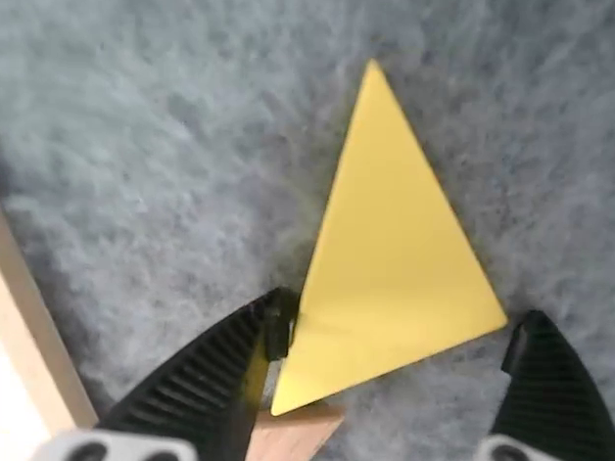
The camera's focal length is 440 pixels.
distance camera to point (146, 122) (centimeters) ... 9.7
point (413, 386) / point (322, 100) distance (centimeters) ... 8.4
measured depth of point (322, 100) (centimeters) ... 9.2
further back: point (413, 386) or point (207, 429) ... point (413, 386)
